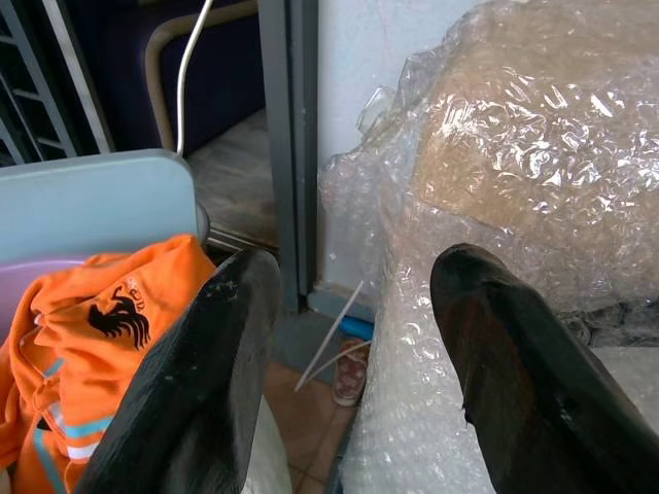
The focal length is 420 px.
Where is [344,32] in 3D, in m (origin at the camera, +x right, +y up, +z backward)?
(0.014, 0.356, -0.682)

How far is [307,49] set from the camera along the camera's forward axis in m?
0.691

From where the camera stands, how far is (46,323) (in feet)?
0.945

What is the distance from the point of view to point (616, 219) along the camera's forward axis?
5.12 inches

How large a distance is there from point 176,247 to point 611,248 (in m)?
0.302

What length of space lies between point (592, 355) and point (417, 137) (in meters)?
0.111

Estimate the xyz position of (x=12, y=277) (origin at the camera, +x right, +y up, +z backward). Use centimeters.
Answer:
(-29.2, -2.7, -36.9)

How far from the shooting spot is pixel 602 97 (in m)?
0.124

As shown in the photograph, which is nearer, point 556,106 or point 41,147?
point 556,106

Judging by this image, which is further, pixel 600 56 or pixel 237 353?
pixel 600 56

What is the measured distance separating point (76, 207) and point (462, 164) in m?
0.408

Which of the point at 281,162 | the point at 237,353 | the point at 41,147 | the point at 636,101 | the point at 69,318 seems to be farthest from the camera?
the point at 41,147

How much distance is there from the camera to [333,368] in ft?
3.059

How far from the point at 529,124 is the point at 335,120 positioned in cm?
68.7

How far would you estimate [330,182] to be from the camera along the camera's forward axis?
0.206 meters

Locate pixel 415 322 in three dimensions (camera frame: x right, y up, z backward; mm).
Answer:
(37, -35, -192)

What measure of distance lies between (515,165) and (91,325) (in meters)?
0.295

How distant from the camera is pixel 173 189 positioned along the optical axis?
1.476 ft

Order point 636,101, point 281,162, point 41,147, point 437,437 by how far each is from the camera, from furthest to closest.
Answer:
point 41,147, point 281,162, point 437,437, point 636,101

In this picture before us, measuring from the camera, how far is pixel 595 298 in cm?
13.8

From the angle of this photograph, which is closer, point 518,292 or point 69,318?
point 518,292

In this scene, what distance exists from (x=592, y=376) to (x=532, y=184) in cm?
9.1

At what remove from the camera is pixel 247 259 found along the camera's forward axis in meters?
0.094
